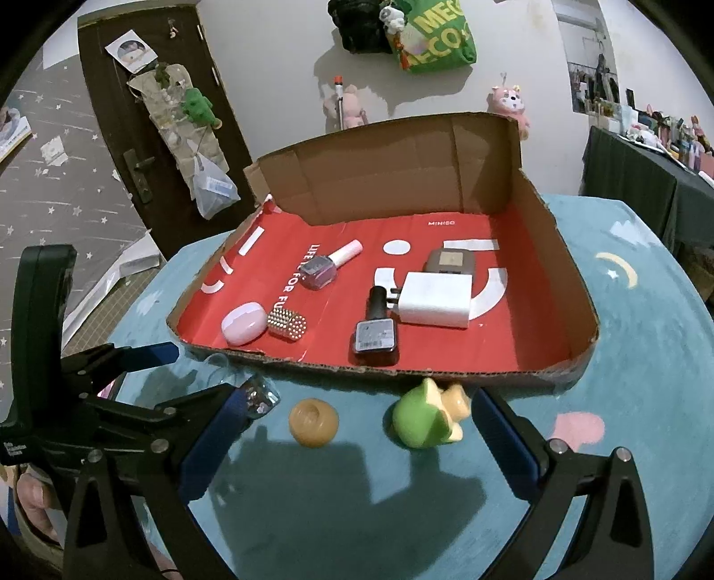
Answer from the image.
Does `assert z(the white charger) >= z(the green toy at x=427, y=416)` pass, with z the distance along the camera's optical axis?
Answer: yes
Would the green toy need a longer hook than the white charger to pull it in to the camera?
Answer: no
